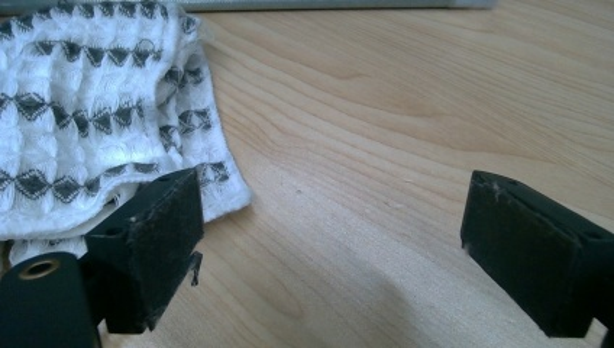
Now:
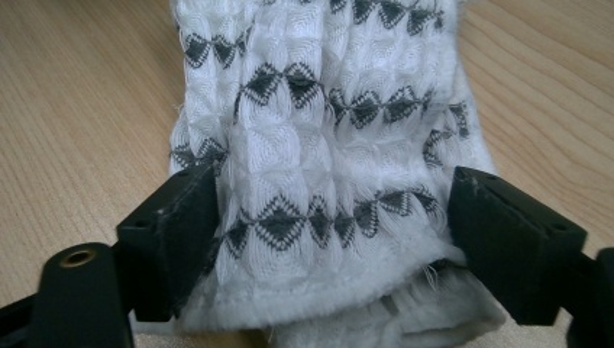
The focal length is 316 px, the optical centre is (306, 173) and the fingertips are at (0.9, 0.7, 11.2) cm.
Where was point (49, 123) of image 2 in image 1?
out of view
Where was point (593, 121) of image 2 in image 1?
[301, 105]
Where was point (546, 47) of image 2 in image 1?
[278, 63]
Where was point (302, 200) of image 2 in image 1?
[14, 169]
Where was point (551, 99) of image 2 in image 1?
[275, 95]
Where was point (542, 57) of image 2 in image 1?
[274, 70]
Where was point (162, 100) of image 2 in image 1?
out of view
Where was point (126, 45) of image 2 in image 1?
out of view
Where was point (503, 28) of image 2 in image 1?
[250, 55]
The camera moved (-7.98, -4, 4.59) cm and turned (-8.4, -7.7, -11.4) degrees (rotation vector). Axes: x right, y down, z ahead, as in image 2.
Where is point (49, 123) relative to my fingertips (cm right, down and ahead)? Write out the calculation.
In image 1: out of view, so can't triangulate
Depth by eye: about 11.8 cm
Right of the camera = (x - centre x) * depth / focal length = (49 - 306) * 11.8 / 316 = -9.6 cm
Down from the camera = (y - centre y) * depth / focal length = (123 - 173) * 11.8 / 316 = -1.9 cm
Offset = (right, down, depth) - fingertips = (-9.6, -1.9, 11.8) - (0.9, 0.7, 11.2) = (-10.5, -2.6, 0.6) cm
Would closing now pinch that exact spot? no
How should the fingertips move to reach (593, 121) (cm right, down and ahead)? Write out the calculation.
In image 1: (301, 105)
Lens distortion: small
Without the rotation = (301, 105) rotated by (8.4, 7.7, 11.4) degrees = (363, 59)
Disparity in x = 363 - 593 = -230 px
Pixels from centre = 363 - 306 = 57 px
Depth = (focal length * move right - pixels from centre * move ahead) / disparity = (316 * (-7.98) - 57 * 4.59) / (-230) = (-2521.68 - 261.63) / (-230) = -2783.31 / (-230) = 12.1 cm
Right of the camera = (x - centre x) * depth / focal length = (593 - 306) * 12.1 / 316 = 11.0 cm
Down from the camera = (y - centre y) * depth / focal length = (121 - 173) * 12.1 / 316 = -2.0 cm
Offset = (right, down, depth) - fingertips = (11.0, -2.0, 12.1) - (0.9, 0.7, 11.2) = (10.1, -2.7, 0.9) cm
Would closing now pinch that exact spot? no
